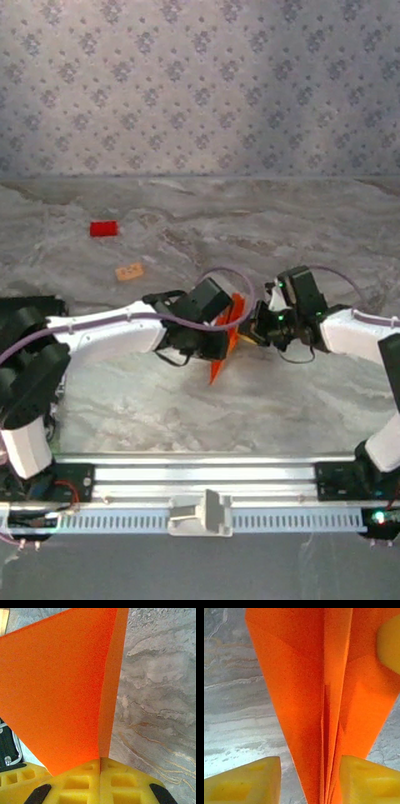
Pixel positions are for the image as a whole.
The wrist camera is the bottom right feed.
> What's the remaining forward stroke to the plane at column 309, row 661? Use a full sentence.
The remaining forward travel before the fingers are even with the plane at column 309, row 661 is 32 mm.
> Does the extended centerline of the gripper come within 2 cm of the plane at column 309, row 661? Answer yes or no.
No
